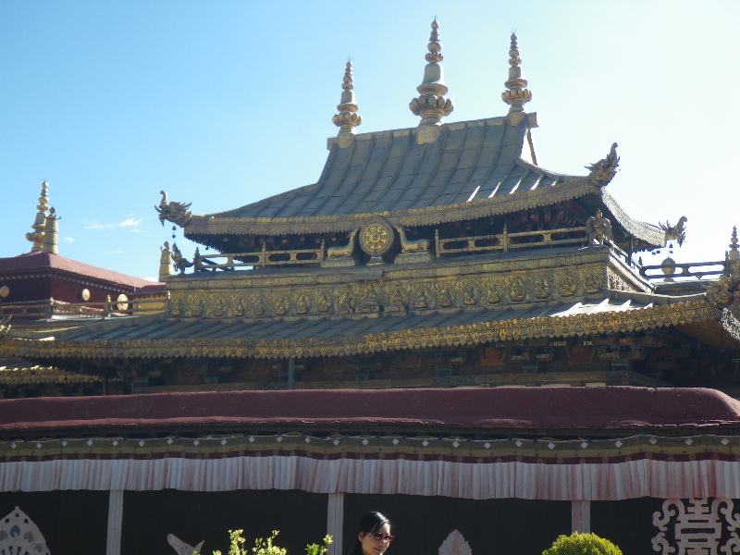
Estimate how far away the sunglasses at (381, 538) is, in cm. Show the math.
Edge pixels: (371, 534), (394, 539)
True size ≈ 11.4 cm
Size in the image = √((394 - 371)² + (539 - 534)²) = 24 px
Focal length ≈ 1330 px
Distance = focal length × true size / size in the image = 1330 × 11.4 / 24 = 631.8 cm
